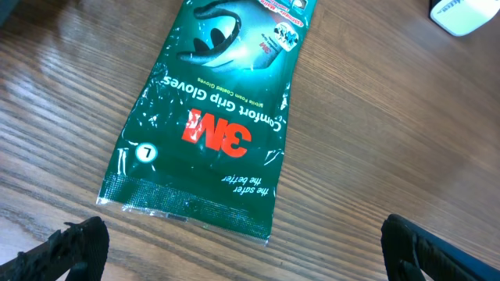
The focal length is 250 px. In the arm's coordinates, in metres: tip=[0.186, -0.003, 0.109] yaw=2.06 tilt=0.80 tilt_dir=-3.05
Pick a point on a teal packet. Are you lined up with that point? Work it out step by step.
Teal packet: pixel (197, 160)
Going straight down, the gripper lands at: (192, 218)
Offset right in the image ≈ -0.002 m
Offset up in the image ≈ 0.046 m
Image right, in the arm's axes = (cos(yaw), sin(yaw)) = (cos(2.06), sin(2.06)) = (-0.470, 0.883)
Image up, in the arm's axes = (-sin(yaw), cos(yaw)) = (-0.883, -0.470)
Move = offset right × image right + offset up × image up = -0.002 × (-0.470, 0.883) + 0.046 × (-0.883, -0.470) = (-0.040, -0.023) m
Goal = tip + move = (0.186, -0.003) + (-0.040, -0.023) = (0.146, -0.026) m
Distance to move = √((-0.040)² + (-0.023)²) = 0.046 m
Lined up (within 0.02 m)? 0.046 ≥ 0.02, so no
